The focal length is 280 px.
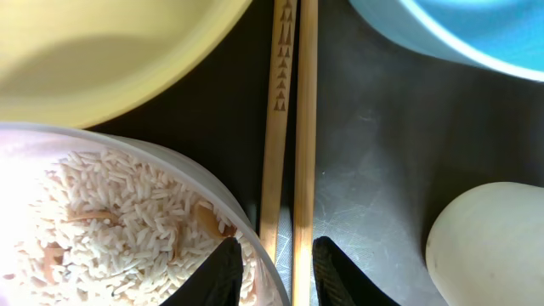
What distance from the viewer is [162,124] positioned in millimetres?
101

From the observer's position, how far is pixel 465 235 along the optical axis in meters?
0.10

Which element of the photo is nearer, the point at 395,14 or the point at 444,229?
the point at 395,14

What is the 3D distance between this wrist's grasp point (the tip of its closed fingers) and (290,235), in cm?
1.7

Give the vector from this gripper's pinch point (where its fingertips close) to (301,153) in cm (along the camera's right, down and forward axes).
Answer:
(1.1, -3.4, 0.5)

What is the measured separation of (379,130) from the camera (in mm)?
107

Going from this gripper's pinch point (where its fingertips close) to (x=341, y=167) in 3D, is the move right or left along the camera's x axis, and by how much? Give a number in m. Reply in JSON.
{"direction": "right", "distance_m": 0.028}

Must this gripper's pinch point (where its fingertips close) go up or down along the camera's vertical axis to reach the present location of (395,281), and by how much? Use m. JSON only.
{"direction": "down", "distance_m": 0.024}

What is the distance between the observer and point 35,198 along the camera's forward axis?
0.279 ft

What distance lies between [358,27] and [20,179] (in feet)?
0.39

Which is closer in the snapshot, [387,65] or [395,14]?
[395,14]

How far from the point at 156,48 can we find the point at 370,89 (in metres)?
0.08

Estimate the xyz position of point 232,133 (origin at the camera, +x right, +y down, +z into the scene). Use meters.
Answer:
(-0.016, -0.007, 0.103)

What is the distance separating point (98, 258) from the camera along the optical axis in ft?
0.29

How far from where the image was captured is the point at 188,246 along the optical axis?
90mm

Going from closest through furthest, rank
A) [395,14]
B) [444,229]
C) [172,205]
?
[395,14] < [172,205] < [444,229]

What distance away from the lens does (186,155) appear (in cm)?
10.4

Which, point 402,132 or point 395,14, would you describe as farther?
point 402,132

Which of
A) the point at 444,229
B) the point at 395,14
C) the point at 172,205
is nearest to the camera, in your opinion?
the point at 395,14

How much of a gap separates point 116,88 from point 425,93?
4.35 inches

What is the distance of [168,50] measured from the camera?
0.09m

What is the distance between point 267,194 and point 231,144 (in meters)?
0.02

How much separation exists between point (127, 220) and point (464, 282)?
0.11 metres

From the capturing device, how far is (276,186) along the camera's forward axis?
102 mm

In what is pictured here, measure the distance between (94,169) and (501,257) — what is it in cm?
12.5

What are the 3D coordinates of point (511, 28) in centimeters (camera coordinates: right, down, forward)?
(8.4, -4.4, 9.7)

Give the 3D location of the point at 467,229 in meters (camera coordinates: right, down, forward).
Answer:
(0.069, 0.027, 0.098)
